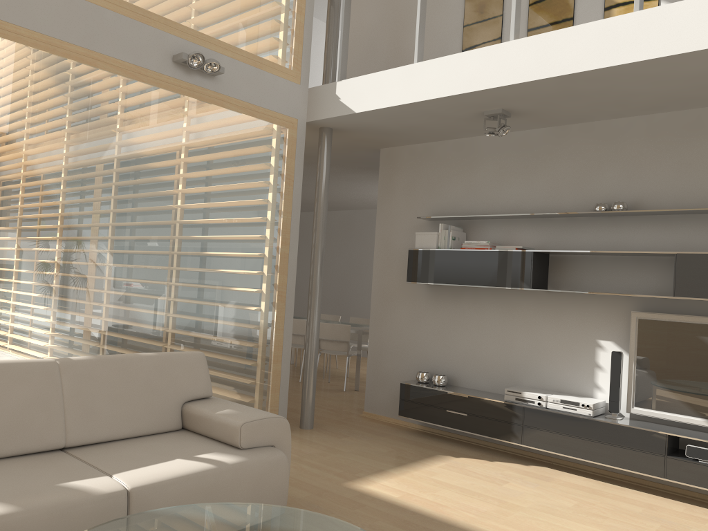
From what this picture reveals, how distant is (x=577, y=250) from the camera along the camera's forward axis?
4.52 m

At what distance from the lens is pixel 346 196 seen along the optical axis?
32.0 feet

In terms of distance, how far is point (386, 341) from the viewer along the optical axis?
19.8ft

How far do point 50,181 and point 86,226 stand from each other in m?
0.35

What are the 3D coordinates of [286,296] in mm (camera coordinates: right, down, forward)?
(-578, 270, 5254)

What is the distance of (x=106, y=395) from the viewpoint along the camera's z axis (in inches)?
124

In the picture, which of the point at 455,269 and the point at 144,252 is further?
the point at 455,269

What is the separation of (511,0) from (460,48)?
584 millimetres

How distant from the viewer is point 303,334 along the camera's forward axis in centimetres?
798

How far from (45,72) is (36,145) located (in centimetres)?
45

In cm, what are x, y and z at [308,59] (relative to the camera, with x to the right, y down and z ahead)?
(-40, -180, 538)

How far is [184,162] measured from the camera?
447 cm

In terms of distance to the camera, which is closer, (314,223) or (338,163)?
(314,223)

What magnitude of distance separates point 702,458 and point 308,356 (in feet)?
10.1

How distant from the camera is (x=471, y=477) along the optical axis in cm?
433

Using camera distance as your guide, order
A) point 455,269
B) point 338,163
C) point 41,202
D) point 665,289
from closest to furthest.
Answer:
point 41,202
point 665,289
point 455,269
point 338,163

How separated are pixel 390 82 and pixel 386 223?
168 cm

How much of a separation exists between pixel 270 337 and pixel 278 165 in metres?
1.44

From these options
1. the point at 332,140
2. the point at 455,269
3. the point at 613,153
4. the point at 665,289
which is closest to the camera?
the point at 665,289

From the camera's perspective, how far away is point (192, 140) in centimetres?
452

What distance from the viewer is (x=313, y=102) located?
17.5 ft

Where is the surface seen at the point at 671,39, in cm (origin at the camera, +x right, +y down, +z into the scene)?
(178, -127, 344)

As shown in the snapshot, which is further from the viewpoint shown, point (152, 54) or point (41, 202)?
point (152, 54)
